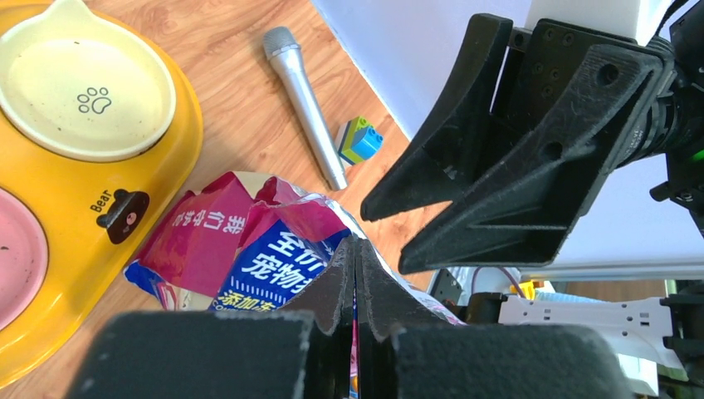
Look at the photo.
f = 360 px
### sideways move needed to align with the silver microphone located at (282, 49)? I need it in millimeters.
left: 99

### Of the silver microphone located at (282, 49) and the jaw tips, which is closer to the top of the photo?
the silver microphone located at (282, 49)

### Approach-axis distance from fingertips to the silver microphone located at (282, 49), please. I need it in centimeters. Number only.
37

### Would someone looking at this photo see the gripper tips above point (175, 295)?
yes

